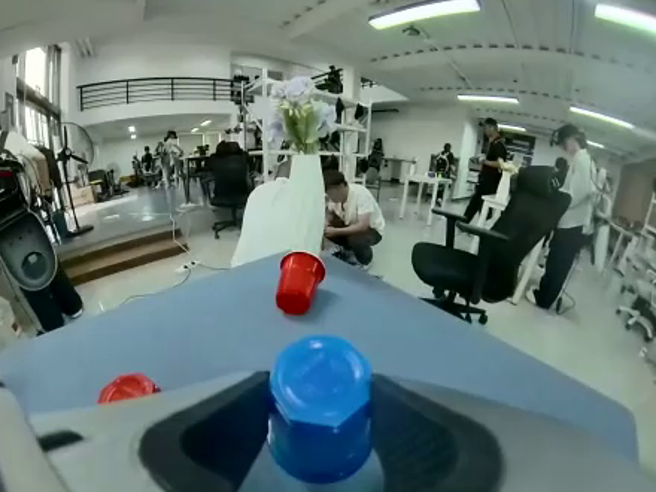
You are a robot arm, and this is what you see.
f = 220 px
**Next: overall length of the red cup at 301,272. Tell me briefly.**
92mm end to end.

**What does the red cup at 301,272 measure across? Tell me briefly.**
roughly 53mm

